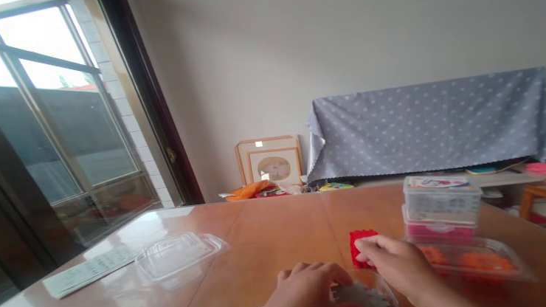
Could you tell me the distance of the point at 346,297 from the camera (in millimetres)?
301

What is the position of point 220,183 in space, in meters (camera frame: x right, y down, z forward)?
(-0.418, 0.322, 1.894)

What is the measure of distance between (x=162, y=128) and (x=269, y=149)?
0.749 metres

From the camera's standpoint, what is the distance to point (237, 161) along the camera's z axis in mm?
1851

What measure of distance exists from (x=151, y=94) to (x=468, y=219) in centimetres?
167.6

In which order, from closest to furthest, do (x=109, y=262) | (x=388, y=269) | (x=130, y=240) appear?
(x=388, y=269)
(x=109, y=262)
(x=130, y=240)

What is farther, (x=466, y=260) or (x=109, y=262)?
(x=109, y=262)

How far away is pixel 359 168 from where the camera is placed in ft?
4.985

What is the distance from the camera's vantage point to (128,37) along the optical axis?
141.7cm

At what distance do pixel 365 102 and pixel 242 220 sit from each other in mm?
1170

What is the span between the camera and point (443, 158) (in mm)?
1507

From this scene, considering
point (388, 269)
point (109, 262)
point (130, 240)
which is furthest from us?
point (130, 240)

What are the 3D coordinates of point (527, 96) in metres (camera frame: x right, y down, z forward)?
(1.437, -0.420, 1.323)

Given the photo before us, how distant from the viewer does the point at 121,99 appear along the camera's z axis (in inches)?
65.61

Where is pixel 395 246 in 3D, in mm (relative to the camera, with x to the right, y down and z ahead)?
(176, 178, 315)

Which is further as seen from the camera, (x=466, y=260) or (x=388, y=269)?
(x=466, y=260)

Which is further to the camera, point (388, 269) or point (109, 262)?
point (109, 262)

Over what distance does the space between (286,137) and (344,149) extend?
45.1 cm

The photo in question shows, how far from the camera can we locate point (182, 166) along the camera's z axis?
1.711 metres

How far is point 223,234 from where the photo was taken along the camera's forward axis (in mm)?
671

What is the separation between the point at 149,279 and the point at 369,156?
1.397 m

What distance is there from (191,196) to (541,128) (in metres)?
2.352

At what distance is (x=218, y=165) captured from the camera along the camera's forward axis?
6.116 feet
